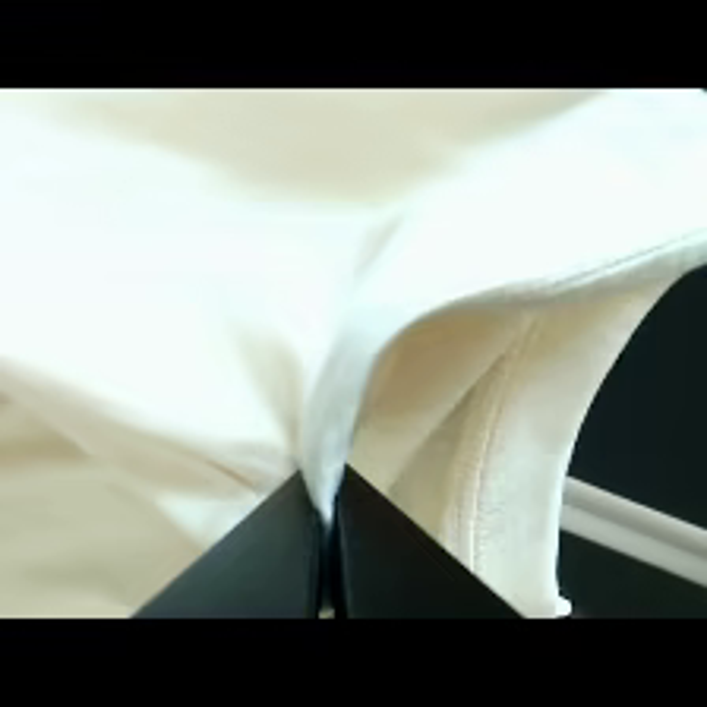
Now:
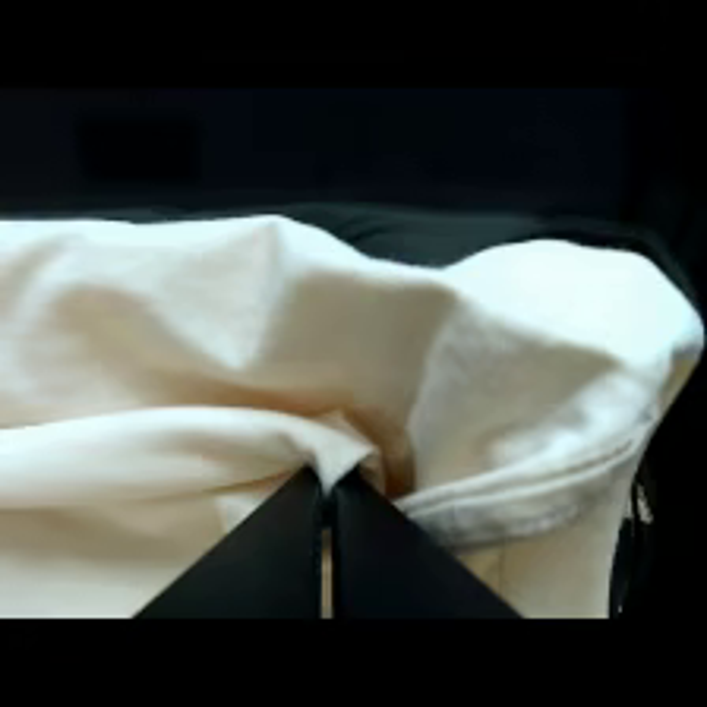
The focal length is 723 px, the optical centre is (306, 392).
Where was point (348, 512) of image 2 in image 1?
on the gripper
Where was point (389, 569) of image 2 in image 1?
on the gripper
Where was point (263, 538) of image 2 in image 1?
on the gripper
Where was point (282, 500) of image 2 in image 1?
on the gripper
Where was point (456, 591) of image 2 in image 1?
on the gripper
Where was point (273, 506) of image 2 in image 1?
on the gripper
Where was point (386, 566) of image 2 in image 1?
on the gripper
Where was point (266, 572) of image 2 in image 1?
on the gripper
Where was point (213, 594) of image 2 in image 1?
on the gripper
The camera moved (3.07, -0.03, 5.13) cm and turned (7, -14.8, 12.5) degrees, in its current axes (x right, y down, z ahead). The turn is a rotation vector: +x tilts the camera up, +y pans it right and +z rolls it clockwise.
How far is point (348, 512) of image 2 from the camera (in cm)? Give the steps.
Same point in image 1: it moves with the camera, so can't triangulate
Depth ≈ 13.4 cm
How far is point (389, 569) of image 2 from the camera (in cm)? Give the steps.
Same point in image 1: it moves with the camera, so can't triangulate
Depth ≈ 11.1 cm
